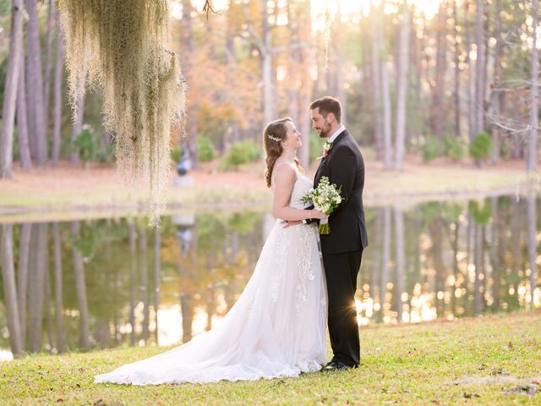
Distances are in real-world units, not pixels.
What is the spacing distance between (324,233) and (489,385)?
1.87 m

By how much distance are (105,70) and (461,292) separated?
29.8 feet

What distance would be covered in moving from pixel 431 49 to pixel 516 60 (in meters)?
48.6

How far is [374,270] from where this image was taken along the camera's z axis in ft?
53.5

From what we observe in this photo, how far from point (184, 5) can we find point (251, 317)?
3169cm

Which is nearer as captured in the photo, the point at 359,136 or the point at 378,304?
the point at 378,304

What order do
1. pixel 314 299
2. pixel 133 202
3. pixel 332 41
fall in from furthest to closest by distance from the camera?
pixel 332 41 > pixel 133 202 > pixel 314 299

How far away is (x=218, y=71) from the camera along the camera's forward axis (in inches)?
1401

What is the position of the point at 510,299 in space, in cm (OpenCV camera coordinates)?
(424, 171, 1325)

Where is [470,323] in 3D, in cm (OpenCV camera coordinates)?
(274, 165, 1027)

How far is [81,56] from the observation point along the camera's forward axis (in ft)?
23.6

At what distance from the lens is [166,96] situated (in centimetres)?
742

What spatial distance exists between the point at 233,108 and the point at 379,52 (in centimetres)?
1066

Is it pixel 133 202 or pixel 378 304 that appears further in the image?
pixel 133 202

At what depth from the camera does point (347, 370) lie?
643 cm

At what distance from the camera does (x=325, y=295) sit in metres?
6.75

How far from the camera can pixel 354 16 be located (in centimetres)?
5422

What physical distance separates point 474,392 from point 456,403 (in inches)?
12.5

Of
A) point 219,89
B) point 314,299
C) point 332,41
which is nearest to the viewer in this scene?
point 314,299

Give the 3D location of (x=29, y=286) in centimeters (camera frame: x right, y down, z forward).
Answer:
(-465, 161, 1443)

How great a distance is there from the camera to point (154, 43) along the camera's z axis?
7.23 metres

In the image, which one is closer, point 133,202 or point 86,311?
point 86,311

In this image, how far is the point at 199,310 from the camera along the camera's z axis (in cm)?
1248
